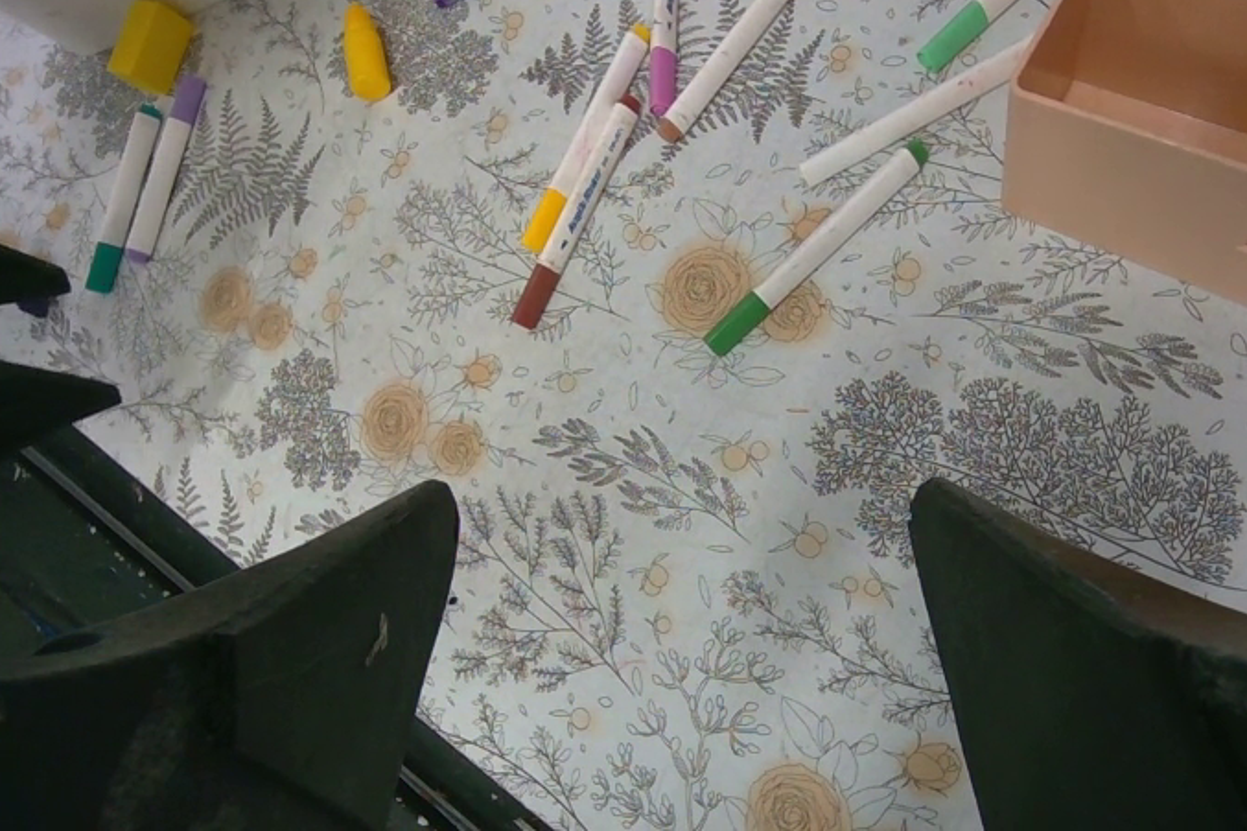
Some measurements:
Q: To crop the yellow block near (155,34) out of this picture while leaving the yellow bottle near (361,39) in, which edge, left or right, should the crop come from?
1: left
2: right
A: 1: left
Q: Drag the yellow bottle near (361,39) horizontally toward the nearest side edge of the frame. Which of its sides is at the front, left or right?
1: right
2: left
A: 2: left
